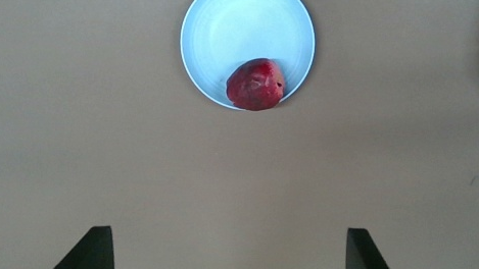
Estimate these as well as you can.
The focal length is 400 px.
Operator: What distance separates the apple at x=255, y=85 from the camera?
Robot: 55.5cm
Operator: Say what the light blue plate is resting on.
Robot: The light blue plate is resting on a plain greyish-brown surface.
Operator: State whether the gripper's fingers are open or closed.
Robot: The gripper's fingers are open, with a wide gap between them.
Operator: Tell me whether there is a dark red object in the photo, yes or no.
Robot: Yes, there is a dark red object in the photo.
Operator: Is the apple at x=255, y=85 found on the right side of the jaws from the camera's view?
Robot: yes
